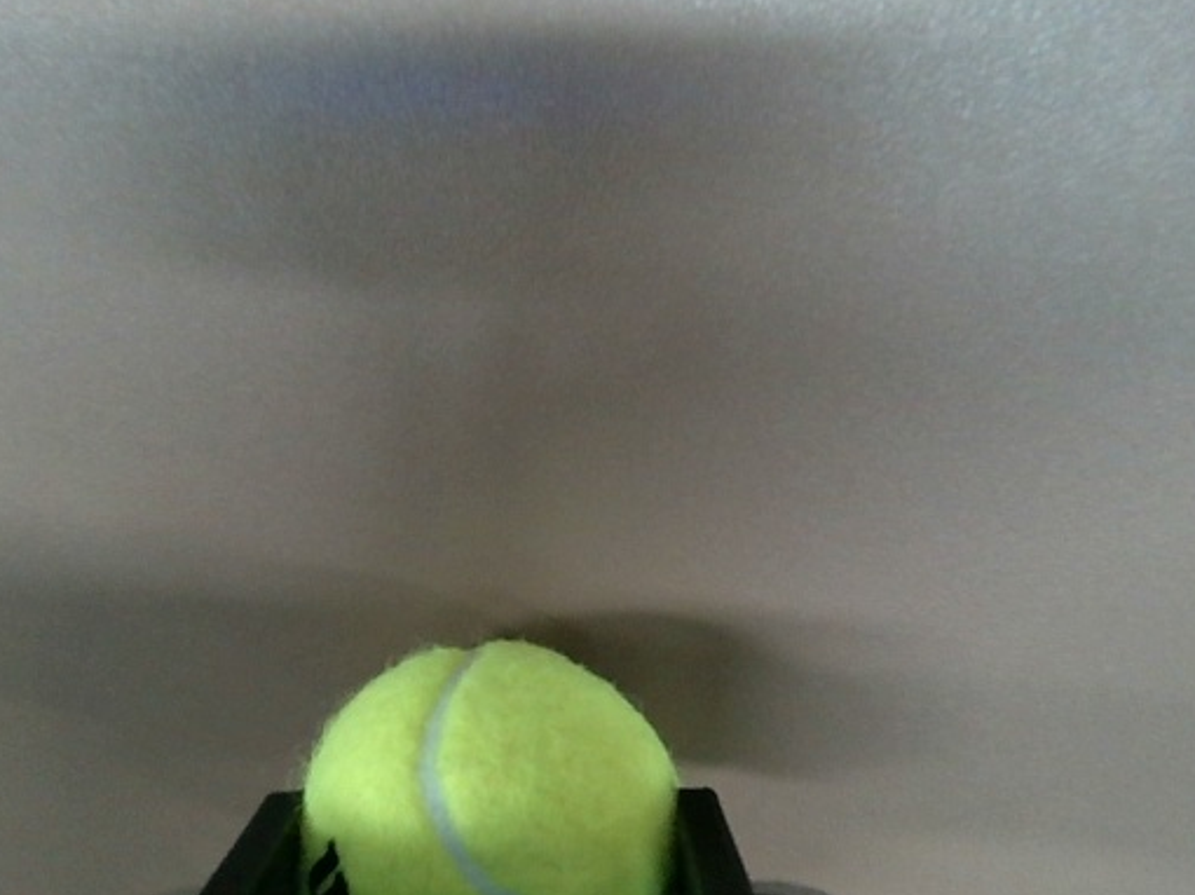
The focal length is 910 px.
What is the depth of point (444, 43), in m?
0.122
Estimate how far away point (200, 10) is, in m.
0.126
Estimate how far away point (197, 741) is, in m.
0.184
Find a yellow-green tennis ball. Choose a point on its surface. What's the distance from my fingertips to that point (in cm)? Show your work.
Where the fingertips would meet: at (491, 830), depth ~ 16.4 cm
Yellow-green tennis ball: at (490, 800), depth ~ 12.7 cm
Forward = object depth - fingertip depth = 12.7 - 16.4 = -3.7 cm
Right of the fingertips ~ 0.2 cm
Down from the fingertips ~ -1.8 cm
Distance = sqrt(forward**2 + right**2 + down**2) = sqrt((-3.7)**2 + 0.2**2 + (-1.8)**2) = 4.1 cm
